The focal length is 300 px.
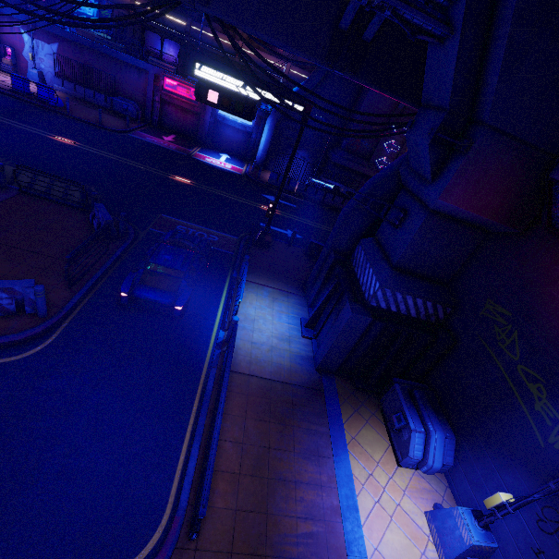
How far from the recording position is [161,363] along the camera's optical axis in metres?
8.77

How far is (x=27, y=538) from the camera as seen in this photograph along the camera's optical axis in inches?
205

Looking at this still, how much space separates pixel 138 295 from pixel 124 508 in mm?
5206

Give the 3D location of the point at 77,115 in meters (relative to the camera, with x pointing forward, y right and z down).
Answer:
(23.19, -15.61, -12.62)

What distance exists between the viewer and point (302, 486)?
716 cm

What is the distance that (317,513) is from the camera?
6.80m

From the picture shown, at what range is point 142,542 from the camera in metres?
5.62

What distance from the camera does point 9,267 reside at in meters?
9.52

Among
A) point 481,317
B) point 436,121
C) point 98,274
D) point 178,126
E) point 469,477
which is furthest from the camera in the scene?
point 178,126

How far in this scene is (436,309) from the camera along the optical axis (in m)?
9.46

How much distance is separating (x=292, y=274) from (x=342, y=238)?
3.90 m

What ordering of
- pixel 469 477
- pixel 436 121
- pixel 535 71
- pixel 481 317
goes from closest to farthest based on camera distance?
pixel 535 71 → pixel 436 121 → pixel 469 477 → pixel 481 317

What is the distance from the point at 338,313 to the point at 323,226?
13.6 m

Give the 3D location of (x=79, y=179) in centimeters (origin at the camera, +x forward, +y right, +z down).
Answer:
(1586, -1055, -527)

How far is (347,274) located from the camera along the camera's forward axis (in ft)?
36.3

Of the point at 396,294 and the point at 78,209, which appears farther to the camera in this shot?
the point at 78,209

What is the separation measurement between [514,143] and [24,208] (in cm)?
1655

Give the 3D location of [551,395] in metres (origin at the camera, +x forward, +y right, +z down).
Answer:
(6.65, 6.22, 2.67)

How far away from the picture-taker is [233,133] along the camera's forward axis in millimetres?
29886

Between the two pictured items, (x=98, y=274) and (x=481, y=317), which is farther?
(x=98, y=274)

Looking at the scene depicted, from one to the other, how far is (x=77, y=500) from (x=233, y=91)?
14.1m

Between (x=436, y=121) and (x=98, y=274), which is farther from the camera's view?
(x=98, y=274)

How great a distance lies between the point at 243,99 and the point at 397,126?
255 inches
